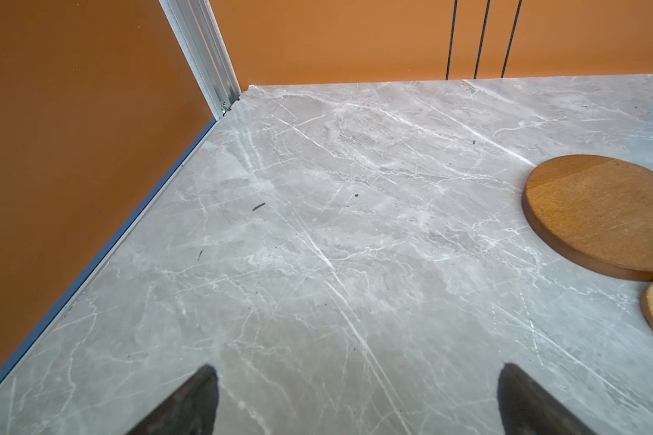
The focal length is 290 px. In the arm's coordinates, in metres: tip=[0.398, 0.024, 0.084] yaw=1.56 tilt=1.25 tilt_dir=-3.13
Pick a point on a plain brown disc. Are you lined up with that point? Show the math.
Plain brown disc: pixel (611, 215)
Spot straight below the gripper: (367, 433)
Offset right in the image: about 0.176 m
Offset up in the image: about 0.111 m
Image right, in the arm's axes = (cos(yaw), sin(yaw)) = (cos(1.56), sin(1.56)) = (0.011, 1.000)
Image up, in the arm's axes = (-sin(yaw), cos(yaw)) = (-1.000, 0.011)
Move = offset right * image right + offset up * image up = 0.176 * (0.011, 1.000) + 0.111 * (-1.000, 0.011) = (-0.109, 0.177) m
Goal = tip + move = (0.398, 0.024) + (-0.109, 0.177) = (0.289, 0.201) m
Length of the move = sqrt((-0.109)^2 + 0.177^2) = 0.208 m
Lined up (within 0.02 m)? 0.208 >= 0.02, so no
